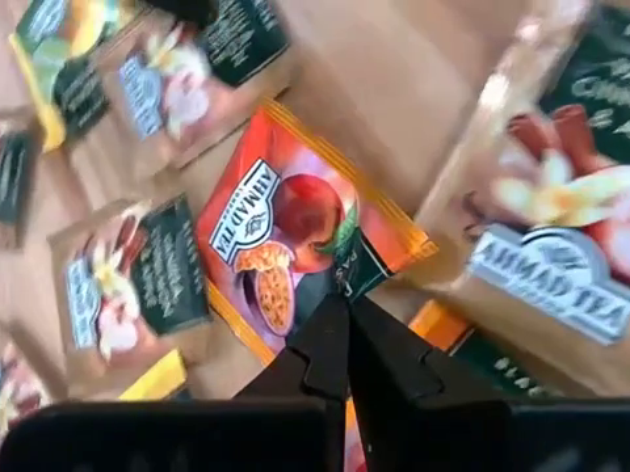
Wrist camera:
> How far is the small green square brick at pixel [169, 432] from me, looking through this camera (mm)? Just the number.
no small green square brick visible
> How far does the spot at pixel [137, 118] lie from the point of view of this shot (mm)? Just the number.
160
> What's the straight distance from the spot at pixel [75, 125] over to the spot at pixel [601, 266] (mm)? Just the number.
191
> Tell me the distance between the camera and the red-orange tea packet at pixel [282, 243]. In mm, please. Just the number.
123
